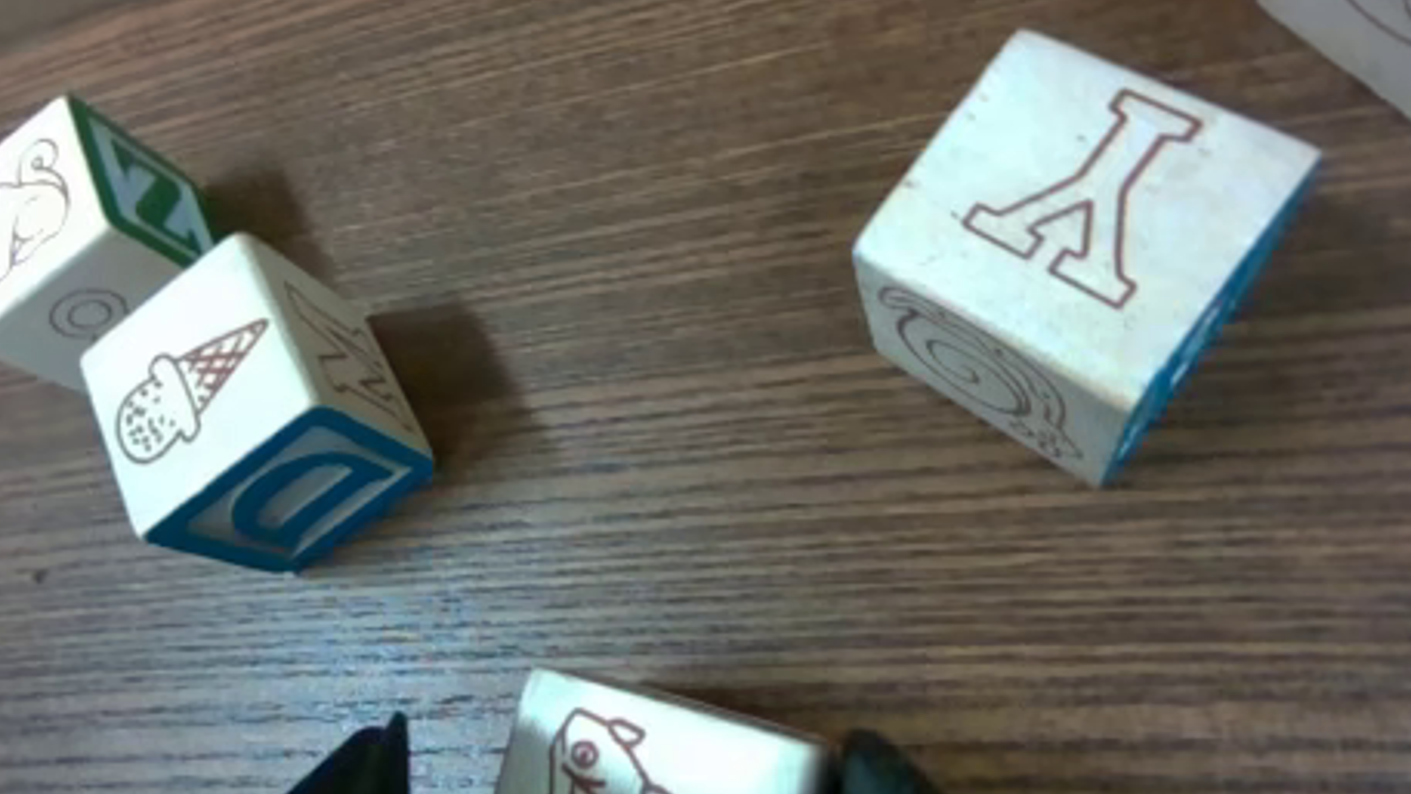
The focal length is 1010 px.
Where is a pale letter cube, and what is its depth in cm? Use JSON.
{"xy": [1066, 242], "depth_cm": 9.0}
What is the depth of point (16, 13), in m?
0.21
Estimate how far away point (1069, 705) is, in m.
0.11
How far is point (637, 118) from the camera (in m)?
0.15
